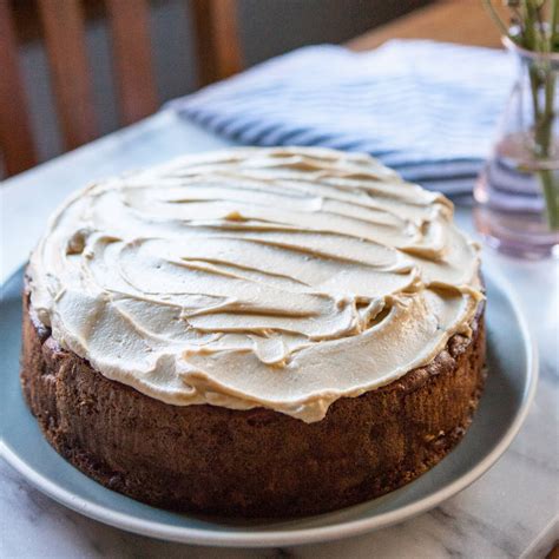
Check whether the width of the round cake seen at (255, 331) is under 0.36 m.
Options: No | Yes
Yes
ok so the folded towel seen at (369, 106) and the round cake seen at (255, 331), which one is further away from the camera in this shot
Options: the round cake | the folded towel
the folded towel
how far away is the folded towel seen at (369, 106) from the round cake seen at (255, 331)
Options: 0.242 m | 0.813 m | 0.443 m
0.443 m
